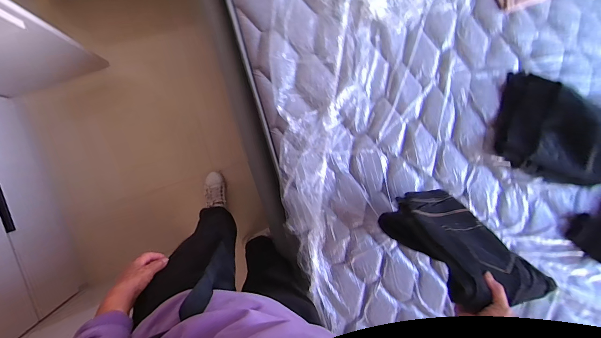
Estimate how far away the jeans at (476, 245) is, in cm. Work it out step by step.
Opposite edges: (396, 197), (522, 303)
Physical size ≈ 32.3 cm
Size in pixels = √((522 − 396)² + (303 − 197)²) = 165 px
Focal length ≈ 310 px
Depth = focal length × physical size ÷ size in pixels = 310 × 32.3 ÷ 165 = 60.7 cm
